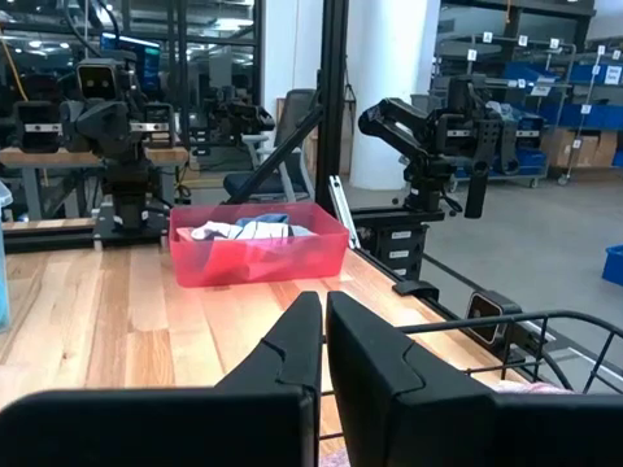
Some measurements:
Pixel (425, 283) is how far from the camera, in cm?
60.7
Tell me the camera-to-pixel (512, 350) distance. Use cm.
45.4
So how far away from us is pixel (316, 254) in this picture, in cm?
61.3
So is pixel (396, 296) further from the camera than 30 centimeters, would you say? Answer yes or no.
Yes
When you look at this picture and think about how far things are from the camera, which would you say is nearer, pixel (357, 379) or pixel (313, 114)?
pixel (357, 379)
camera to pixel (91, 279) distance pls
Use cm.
57.8
